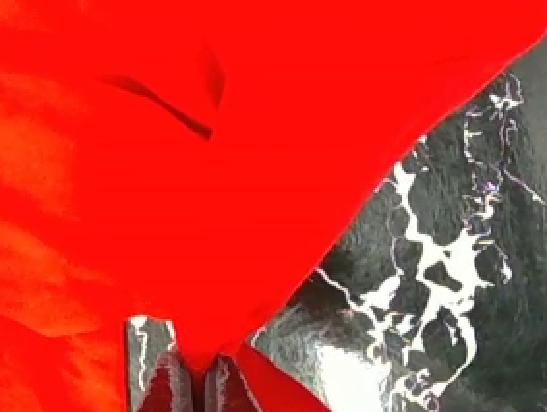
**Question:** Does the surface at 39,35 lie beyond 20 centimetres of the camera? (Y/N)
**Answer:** Y

